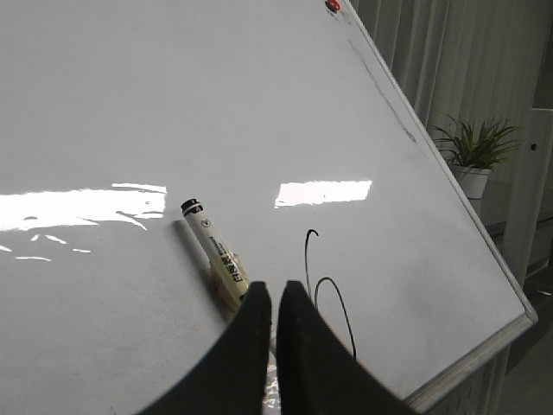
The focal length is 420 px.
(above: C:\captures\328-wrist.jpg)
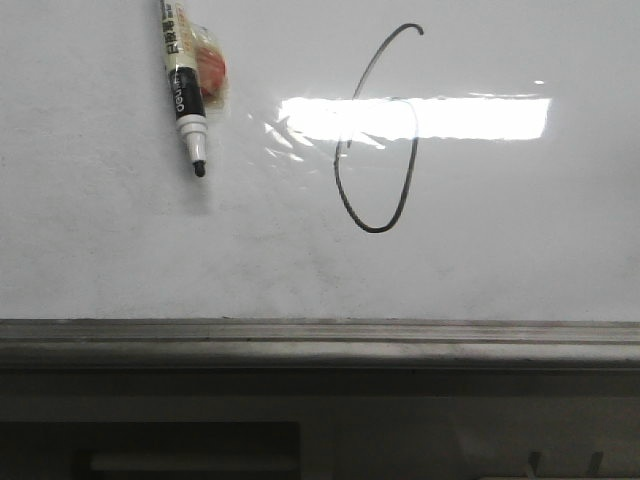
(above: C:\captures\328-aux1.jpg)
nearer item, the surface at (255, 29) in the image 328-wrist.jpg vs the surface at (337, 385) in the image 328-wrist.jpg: the surface at (337, 385) in the image 328-wrist.jpg
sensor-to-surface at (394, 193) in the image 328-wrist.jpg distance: 56.3 cm
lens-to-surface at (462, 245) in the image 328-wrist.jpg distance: 61.1 cm
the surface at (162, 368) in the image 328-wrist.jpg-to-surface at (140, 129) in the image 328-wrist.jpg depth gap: 8.4 cm
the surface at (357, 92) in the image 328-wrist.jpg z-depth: 64.5 cm
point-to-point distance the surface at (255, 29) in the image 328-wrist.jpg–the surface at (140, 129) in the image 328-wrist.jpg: 26.2 cm
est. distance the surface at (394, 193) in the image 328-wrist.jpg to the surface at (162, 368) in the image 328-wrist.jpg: 38.6 cm
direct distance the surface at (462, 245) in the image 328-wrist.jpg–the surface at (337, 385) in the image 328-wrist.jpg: 60.1 cm
